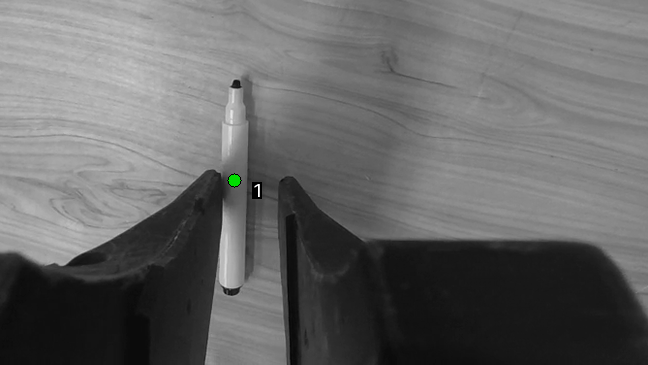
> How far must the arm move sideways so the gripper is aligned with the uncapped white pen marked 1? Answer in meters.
0.005 m left
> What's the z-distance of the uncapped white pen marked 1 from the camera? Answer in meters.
around 0.148 m
